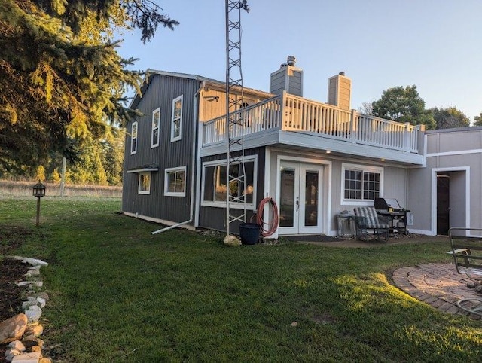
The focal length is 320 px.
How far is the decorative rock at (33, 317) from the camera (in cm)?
342.6
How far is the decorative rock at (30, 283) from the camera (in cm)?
450.6
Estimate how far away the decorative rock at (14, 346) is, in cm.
275.6
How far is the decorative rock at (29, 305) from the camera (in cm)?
372.1
